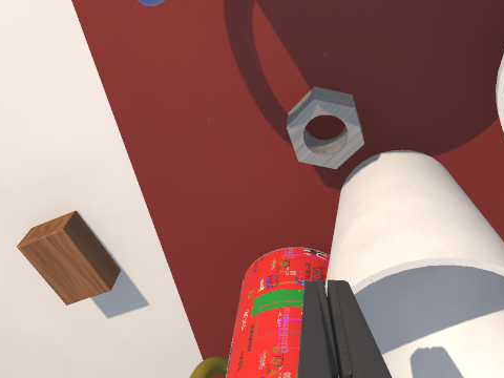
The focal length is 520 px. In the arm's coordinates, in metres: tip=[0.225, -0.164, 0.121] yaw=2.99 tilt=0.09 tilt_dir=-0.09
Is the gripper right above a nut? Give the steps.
Nut: pixel (324, 148)
Going straight down, the gripper lands at: (321, 120)
Gap right in the picture ≈ 0.002 m
Gap up in the picture ≈ -0.011 m
Picture right, in the arm's axes = (cos(yaw), sin(yaw)) = (cos(2.99), sin(2.99)) = (-0.989, 0.151)
Picture up, in the arm's axes = (-sin(yaw), cos(yaw)) = (-0.151, -0.989)
Move = gap right × picture right + gap up × picture up = 0.002 × (-0.989, 0.151) + (-0.011) × (-0.151, -0.989) = (0.000, 0.011) m
New position = tip + move = (0.225, -0.164) + (0.000, 0.011) = (0.225, -0.153) m
Distance to move = √(0.000² + 0.011²) = 0.011 m
Lined up (within 0.02 m)? 0.011 < 0.02, so yes
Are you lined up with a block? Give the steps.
Block: pixel (69, 258)
Going straight down, the gripper lands at: (321, 120)
Gap right in the picture ≈ -0.136 m
Gap up in the picture ≈ -0.078 m
Picture right, in the arm's axes = (cos(yaw), sin(yaw)) = (cos(2.99), sin(2.99)) = (-0.989, 0.151)
Picture up, in the arm's axes = (-sin(yaw), cos(yaw)) = (-0.151, -0.989)
Move = gap right × picture right + gap up × picture up = -0.136 × (-0.989, 0.151) + (-0.078) × (-0.151, -0.989) = (0.146, 0.057) m
New position = tip + move = (0.225, -0.164) + (0.146, 0.057) = (0.371, -0.107) m
Distance to move = √(0.146² + 0.057²) = 0.157 m
Lined up (within 0.02 m)? 0.157 ≥ 0.02, so no
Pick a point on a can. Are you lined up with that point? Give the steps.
Can: pixel (273, 313)
Going straight down, the gripper lands at: (321, 120)
Gap right in the picture ≈ -0.021 m
Gap up in the picture ≈ -0.076 m
Picture right, in the arm's axes = (cos(yaw), sin(yaw)) = (cos(2.99), sin(2.99)) = (-0.989, 0.151)
Picture up, in the arm's axes = (-sin(yaw), cos(yaw)) = (-0.151, -0.989)
Move = gap right × picture right + gap up × picture up = -0.021 × (-0.989, 0.151) + (-0.076) × (-0.151, -0.989) = (0.032, 0.072) m
New position = tip + move = (0.225, -0.164) + (0.032, 0.072) = (0.257, -0.092) m
Distance to move = √(0.032² + 0.072²) = 0.079 m
Lined up (within 0.02 m)? 0.079 ≥ 0.02, so no
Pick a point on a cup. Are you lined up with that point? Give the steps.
Cup: pixel (437, 302)
Going straight down, the gripper lands at: (321, 120)
Gap right in the picture ≈ 0.058 m
Gap up in the picture ≈ -0.073 m
Picture right, in the arm's axes = (cos(yaw), sin(yaw)) = (cos(2.99), sin(2.99)) = (-0.989, 0.151)
Picture up, in the arm's axes = (-sin(yaw), cos(yaw)) = (-0.151, -0.989)
Move = gap right × picture right + gap up × picture up = 0.058 × (-0.989, 0.151) + (-0.073) × (-0.151, -0.989) = (-0.046, 0.081) m
New position = tip + move = (0.225, -0.164) + (-0.046, 0.081) = (0.179, -0.083) m
Distance to move = √((-0.046)² + 0.081²) = 0.093 m
Lined up (within 0.02 m)? 0.093 ≥ 0.02, so no
